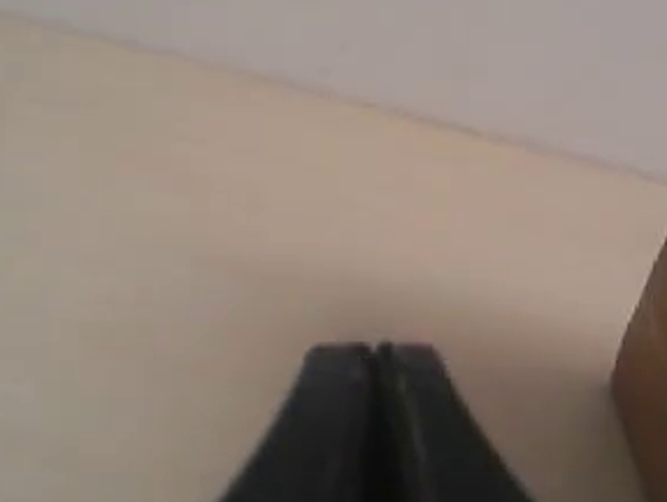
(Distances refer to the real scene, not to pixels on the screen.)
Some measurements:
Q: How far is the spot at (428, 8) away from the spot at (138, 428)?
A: About 13.3 inches.
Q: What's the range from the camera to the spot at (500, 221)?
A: About 24.4 inches.
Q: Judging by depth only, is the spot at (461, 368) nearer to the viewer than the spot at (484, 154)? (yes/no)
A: Yes.
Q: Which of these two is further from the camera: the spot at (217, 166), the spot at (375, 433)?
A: The spot at (217, 166).
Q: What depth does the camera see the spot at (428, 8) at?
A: About 26.0 inches.
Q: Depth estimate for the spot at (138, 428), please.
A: About 16.7 inches.
